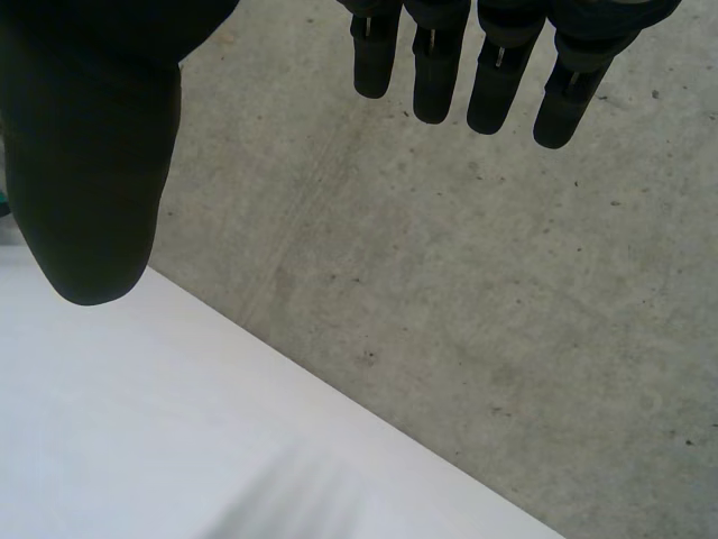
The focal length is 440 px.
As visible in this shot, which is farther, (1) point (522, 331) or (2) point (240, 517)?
(1) point (522, 331)

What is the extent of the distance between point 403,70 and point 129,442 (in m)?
0.595

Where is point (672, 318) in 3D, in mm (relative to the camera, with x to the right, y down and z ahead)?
(428, 71, 590)

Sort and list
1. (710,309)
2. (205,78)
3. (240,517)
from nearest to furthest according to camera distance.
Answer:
(240,517) < (710,309) < (205,78)

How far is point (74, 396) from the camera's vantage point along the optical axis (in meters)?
0.401

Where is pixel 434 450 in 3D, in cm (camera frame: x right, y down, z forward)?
(12.1, 28.1, 66.9)

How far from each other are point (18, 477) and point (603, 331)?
0.659 m

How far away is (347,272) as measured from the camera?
2.278 ft

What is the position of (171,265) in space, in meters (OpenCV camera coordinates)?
(-0.320, 0.000, 0.767)

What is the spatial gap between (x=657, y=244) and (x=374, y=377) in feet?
1.447

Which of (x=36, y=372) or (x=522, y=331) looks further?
(x=522, y=331)

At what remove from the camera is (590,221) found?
61.0cm

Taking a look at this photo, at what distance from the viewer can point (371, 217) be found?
0.683 metres

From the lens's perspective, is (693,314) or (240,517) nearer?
(240,517)

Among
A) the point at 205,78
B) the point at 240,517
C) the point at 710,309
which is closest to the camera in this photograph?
the point at 240,517

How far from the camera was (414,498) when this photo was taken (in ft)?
1.735

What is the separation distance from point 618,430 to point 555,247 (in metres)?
0.269

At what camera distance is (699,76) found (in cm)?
57.1

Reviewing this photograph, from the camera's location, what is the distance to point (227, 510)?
0.372 m

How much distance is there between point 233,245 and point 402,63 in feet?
1.285

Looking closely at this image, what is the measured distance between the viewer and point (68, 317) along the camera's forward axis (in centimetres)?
50.7

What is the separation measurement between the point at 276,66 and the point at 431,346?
1.661 ft

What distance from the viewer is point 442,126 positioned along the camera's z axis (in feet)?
2.144
